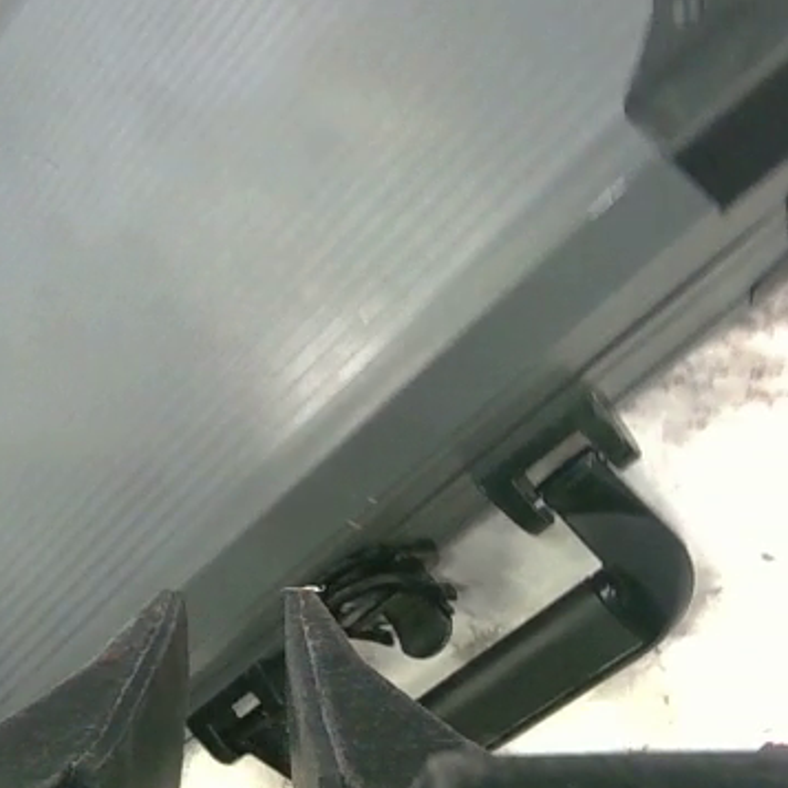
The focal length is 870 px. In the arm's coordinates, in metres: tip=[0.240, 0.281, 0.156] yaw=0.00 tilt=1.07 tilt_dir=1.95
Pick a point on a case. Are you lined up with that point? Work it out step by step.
Case: at (235, 263)
Spot straight below the gripper: (512, 593)
Offset right in the image: about -0.028 m
Offset up in the image: about 0.079 m
Image right, in the arm's axes = (cos(yaw), sin(yaw)) = (cos(0.00), sin(0.00)) = (1.000, 0.000)
Image up, in the arm's axes = (-sin(yaw), cos(yaw)) = (0.000, 1.000)
Move = offset right * image right + offset up * image up = -0.028 * (1.000, 0.000) + 0.079 * (0.000, 1.000) = (-0.028, 0.079) m
New position = tip + move = (0.240, 0.281) + (-0.028, 0.079) = (0.212, 0.360) m
Distance to move = sqrt((-0.028)^2 + 0.079^2) = 0.084 m
Lined up (within 0.02 m)? 0.084 >= 0.02, so no
